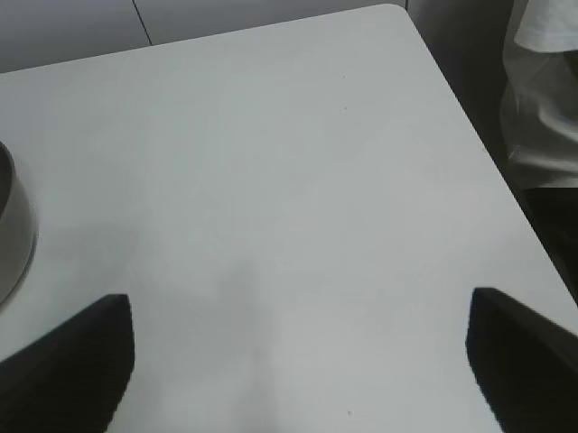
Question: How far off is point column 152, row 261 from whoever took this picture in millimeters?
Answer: 406 millimeters

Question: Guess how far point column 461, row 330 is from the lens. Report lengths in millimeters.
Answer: 345 millimeters

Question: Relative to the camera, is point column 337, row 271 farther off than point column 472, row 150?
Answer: no

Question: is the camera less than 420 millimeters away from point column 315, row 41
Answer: no

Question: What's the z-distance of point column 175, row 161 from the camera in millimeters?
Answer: 489 millimeters

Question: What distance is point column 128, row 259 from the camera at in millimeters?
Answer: 408 millimeters

